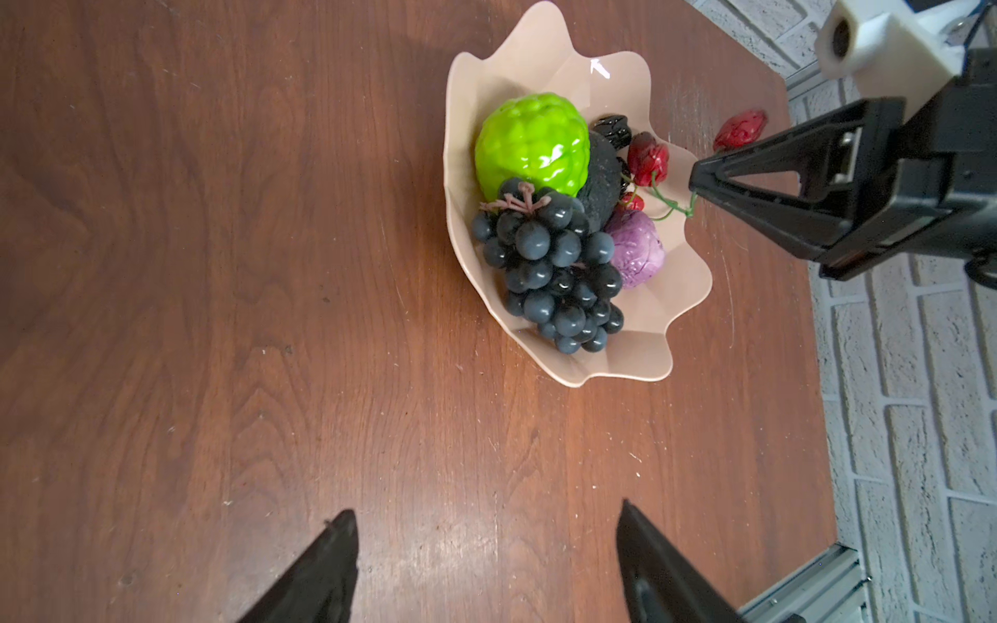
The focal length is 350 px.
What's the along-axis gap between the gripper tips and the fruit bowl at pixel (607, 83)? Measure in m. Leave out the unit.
0.295
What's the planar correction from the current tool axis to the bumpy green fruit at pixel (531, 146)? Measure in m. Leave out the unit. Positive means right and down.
[+0.026, -0.081]
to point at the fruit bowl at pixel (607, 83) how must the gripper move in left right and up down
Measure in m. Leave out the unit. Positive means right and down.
[+0.105, -0.124]
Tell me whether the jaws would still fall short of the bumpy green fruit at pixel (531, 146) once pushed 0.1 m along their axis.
Yes
